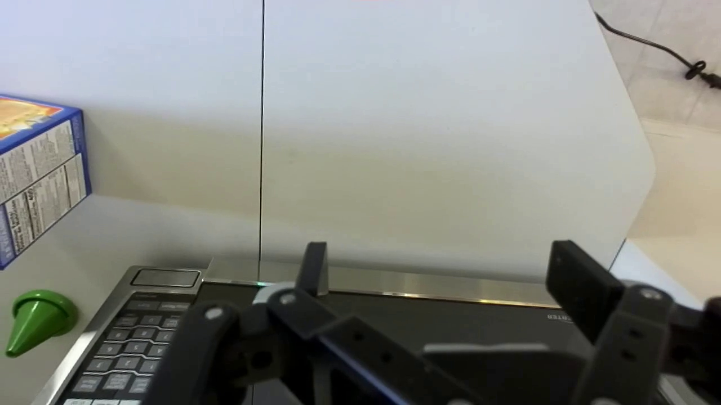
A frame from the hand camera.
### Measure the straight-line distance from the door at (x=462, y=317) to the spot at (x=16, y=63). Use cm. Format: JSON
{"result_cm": 53.0}

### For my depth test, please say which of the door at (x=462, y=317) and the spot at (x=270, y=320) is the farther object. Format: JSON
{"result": "door at (x=462, y=317)"}

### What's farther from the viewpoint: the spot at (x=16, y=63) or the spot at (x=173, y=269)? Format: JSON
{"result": "spot at (x=173, y=269)"}

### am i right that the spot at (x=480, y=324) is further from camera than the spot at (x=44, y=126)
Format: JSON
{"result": true}

